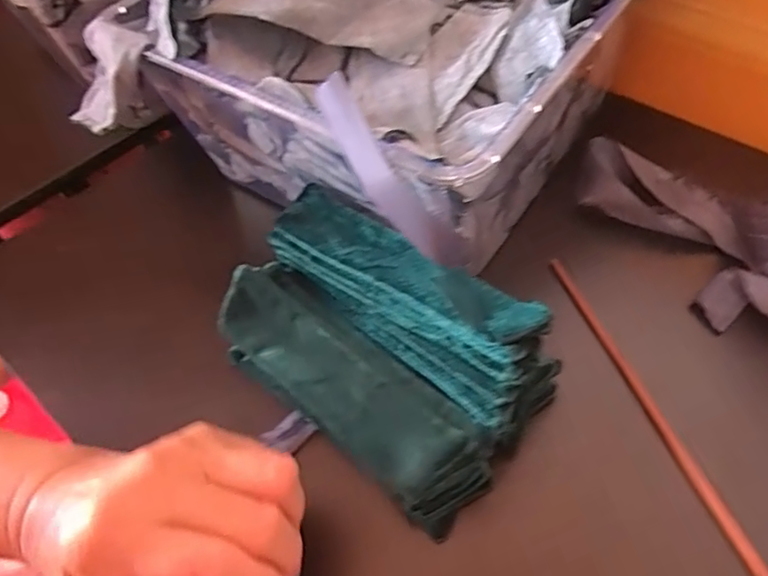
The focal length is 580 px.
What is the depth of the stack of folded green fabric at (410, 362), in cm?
34.5
